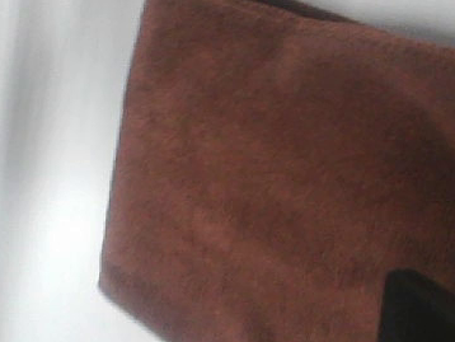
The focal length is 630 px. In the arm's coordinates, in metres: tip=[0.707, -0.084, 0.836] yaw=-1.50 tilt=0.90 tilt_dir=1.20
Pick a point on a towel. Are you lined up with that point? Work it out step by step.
Towel: pixel (323, 244)
Where the gripper would land if lowered vertically: (336, 283)
Error right in the picture ≈ -0.004 m
Error up in the picture ≈ 0.009 m
Picture right, in the arm's axes = (cos(yaw), sin(yaw)) = (cos(-1.50), sin(-1.50)) = (0.071, -0.997)
Picture up, in the arm's axes = (-sin(yaw), cos(yaw)) = (0.997, 0.071)
Move = error right · picture right + error up · picture up = -0.004 · (0.071, -0.997) + 0.009 · (0.997, 0.071) = (0.009, 0.005) m
Target = tip + move = (0.707, -0.084) + (0.009, 0.005) = (0.716, -0.079) m
Distance to move = √(0.009² + 0.005²) = 0.010 m
Lined up (within 0.02 m)? 0.010 < 0.02, so yes
